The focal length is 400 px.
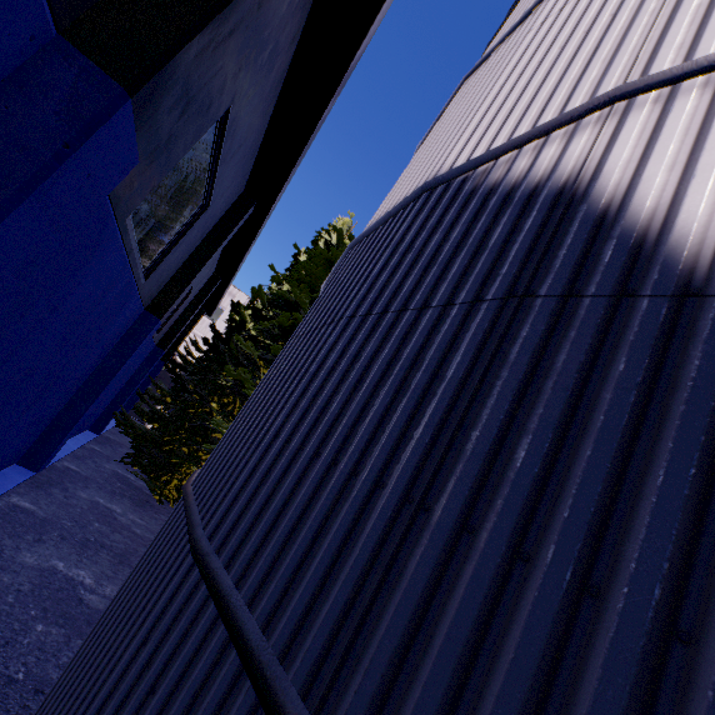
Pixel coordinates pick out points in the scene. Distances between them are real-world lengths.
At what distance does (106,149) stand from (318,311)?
6.69 feet

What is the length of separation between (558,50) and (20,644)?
8.41 meters

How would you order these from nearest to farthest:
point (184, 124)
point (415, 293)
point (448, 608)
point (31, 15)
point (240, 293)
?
point (448, 608) → point (415, 293) → point (31, 15) → point (184, 124) → point (240, 293)

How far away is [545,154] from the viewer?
2.29 metres

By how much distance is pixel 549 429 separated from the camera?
1.27 metres

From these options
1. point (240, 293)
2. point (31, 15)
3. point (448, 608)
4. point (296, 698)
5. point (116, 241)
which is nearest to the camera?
point (448, 608)

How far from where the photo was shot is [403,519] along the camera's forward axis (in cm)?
141

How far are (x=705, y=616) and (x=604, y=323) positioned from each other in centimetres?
89

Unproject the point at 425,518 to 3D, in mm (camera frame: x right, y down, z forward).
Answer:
(238, 558, 1353)

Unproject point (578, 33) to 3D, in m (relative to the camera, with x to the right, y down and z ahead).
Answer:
(1.67, -2.44, 3.06)

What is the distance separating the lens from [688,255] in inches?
52.6

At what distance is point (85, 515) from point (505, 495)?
11.6 m

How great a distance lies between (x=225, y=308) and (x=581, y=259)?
40.6 m

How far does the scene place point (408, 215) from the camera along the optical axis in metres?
3.31

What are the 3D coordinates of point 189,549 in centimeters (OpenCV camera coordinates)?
(-104, 120, 249)

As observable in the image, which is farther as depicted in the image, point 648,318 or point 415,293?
point 415,293

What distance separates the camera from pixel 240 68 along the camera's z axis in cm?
613

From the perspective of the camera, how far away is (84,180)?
3210 mm

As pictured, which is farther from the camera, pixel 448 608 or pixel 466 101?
pixel 466 101

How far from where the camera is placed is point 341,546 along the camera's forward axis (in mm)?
1541

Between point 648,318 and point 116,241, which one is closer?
point 648,318

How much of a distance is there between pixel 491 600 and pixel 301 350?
102 inches

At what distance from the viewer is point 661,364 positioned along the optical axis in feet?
3.87
